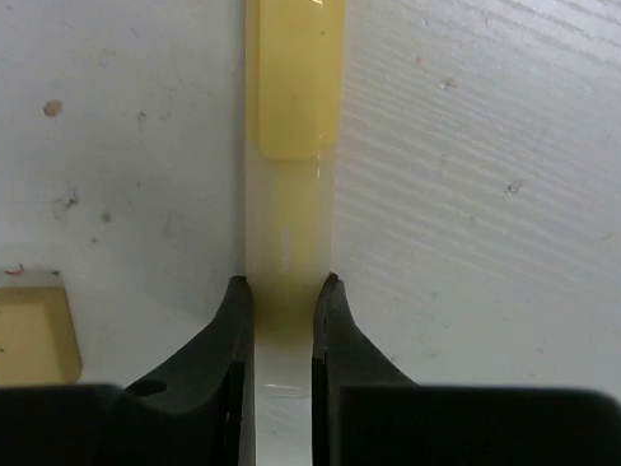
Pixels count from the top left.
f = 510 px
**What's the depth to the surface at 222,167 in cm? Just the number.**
13.9

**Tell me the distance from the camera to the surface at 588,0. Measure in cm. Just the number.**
12.2

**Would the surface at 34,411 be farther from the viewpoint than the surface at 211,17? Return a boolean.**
False

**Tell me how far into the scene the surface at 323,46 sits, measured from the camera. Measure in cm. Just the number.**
12.0

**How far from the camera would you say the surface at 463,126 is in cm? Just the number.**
13.3

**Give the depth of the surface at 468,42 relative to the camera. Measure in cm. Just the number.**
12.6

